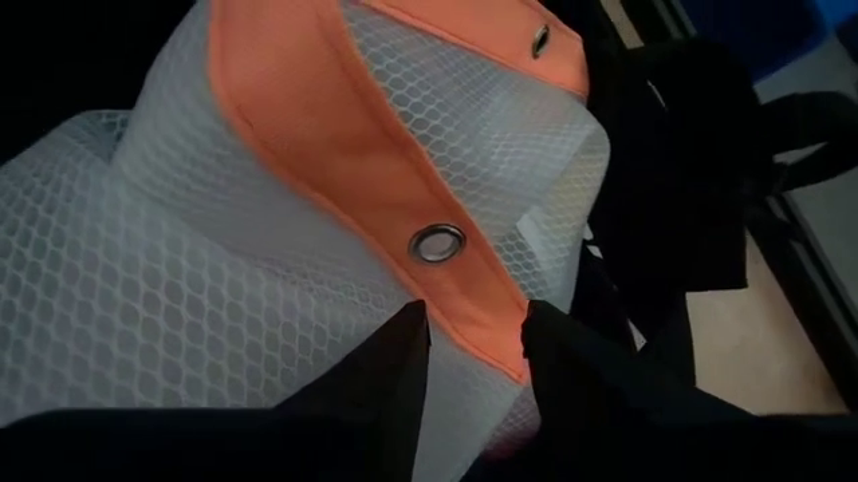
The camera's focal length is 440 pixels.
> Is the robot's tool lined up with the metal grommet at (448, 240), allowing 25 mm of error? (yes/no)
Yes.
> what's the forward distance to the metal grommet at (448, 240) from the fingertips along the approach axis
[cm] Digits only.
2.2
